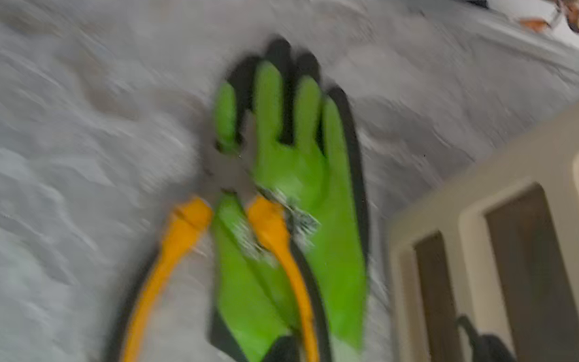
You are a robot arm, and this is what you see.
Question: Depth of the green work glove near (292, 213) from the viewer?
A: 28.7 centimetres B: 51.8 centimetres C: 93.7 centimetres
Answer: A

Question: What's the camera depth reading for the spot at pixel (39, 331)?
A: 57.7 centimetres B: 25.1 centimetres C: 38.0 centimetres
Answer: B

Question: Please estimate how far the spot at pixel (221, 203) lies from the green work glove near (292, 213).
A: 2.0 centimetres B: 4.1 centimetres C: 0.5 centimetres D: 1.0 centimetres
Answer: B

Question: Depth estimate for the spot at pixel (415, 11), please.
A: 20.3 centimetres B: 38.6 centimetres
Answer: B

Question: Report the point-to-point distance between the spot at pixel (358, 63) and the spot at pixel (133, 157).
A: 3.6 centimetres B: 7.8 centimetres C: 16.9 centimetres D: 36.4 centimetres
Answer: C

